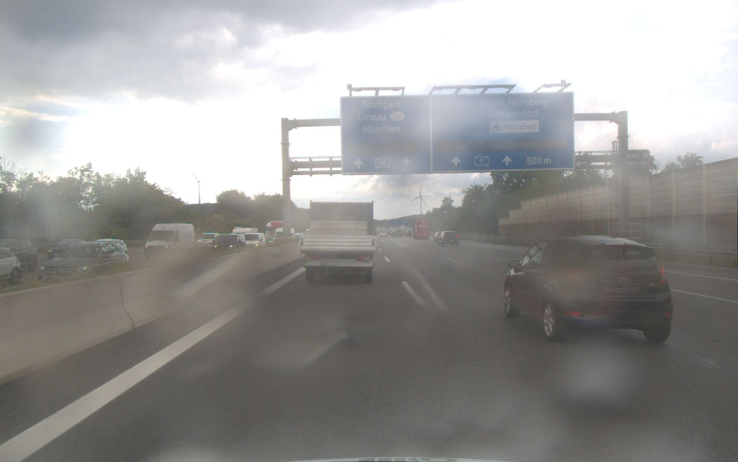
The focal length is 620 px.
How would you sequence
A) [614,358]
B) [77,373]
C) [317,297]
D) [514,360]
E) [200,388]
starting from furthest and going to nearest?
[317,297]
[514,360]
[614,358]
[77,373]
[200,388]

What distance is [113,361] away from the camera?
7.16 meters

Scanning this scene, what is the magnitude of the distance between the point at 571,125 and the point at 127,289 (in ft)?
135

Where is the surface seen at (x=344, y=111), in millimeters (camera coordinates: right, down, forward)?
(-2234, -8064, 45389)

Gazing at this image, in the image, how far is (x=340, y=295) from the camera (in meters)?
15.2

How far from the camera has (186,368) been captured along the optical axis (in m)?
6.92

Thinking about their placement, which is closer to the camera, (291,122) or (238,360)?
(238,360)

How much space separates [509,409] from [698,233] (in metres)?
40.2

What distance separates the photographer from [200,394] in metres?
5.80

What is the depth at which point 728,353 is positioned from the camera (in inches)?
306

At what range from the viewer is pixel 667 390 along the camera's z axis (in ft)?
20.6

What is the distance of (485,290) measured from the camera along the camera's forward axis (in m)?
16.6

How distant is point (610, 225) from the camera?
55.0 metres

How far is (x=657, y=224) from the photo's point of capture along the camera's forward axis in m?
46.1

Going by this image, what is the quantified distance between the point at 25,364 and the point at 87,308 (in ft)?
6.10

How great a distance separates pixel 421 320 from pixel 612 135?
126ft

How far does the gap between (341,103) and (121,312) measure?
37411mm

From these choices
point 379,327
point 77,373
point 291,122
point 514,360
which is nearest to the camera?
point 77,373

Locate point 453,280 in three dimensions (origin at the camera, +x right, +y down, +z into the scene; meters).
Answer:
(2.52, 1.61, 19.82)

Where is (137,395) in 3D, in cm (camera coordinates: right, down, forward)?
(-220, 148, 573)

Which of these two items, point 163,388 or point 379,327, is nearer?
point 163,388

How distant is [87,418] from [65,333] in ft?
9.29

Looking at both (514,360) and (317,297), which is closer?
(514,360)
